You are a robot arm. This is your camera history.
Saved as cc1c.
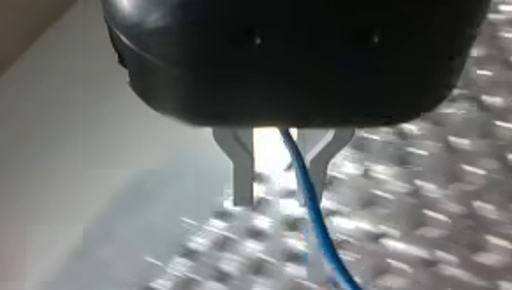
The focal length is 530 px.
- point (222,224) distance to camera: 21 centimetres
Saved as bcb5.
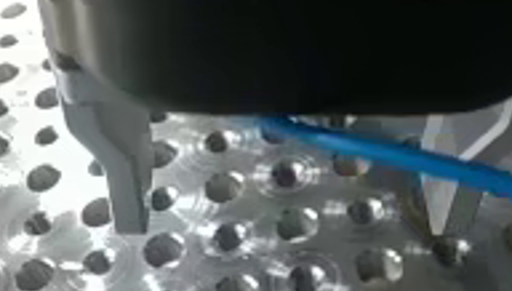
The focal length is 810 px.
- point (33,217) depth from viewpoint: 18 centimetres
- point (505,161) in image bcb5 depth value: 17 centimetres
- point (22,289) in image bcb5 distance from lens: 17 centimetres
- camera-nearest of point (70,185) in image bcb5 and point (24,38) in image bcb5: point (70,185) in image bcb5
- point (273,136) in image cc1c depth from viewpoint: 23 centimetres
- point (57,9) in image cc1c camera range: 226 centimetres
